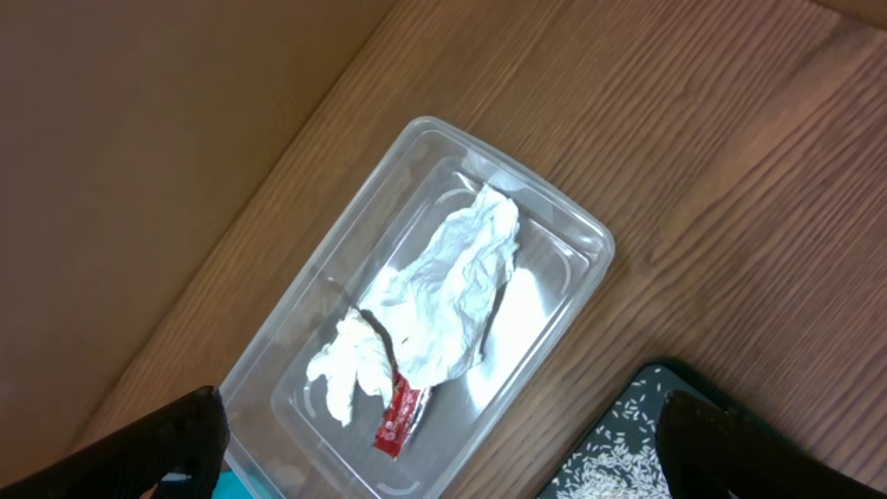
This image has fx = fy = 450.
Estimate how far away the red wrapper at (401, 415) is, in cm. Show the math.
Physical size ≈ 5.7 cm
Endpoints: (389, 453), (411, 389)
Size in pixels = sqrt((411 - 389)^2 + (453 - 389)^2) = 68 px
Distance from the camera = focal length * physical size / size in pixels = 450 * 5.7 / 68 = 37.7 cm
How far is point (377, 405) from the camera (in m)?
0.430
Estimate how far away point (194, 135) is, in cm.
42.3
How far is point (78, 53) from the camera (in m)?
0.315
